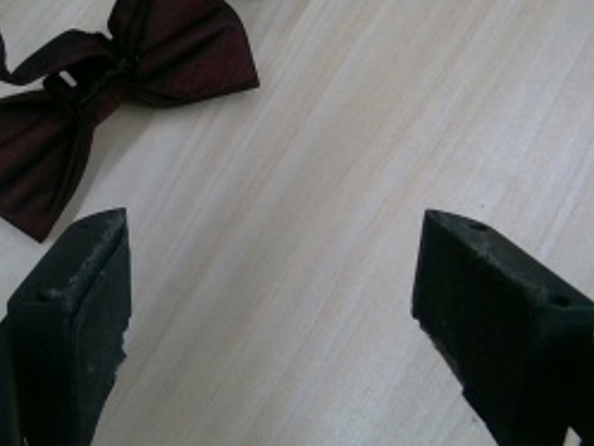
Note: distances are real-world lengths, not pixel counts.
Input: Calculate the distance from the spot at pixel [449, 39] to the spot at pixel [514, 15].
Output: 3.0 centimeters
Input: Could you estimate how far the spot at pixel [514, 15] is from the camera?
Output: 22.9 centimeters
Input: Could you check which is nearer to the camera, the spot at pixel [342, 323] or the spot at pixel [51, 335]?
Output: The spot at pixel [51, 335]
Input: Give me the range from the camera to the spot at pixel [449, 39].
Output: 22.4 centimeters
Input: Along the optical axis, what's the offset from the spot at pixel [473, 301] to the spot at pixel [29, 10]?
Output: 11.3 centimeters
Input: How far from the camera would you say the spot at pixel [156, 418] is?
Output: 18.5 centimeters
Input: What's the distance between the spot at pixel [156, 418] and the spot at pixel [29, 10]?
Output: 17.2 centimeters
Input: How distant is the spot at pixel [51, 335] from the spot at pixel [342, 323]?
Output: 14.4 centimeters
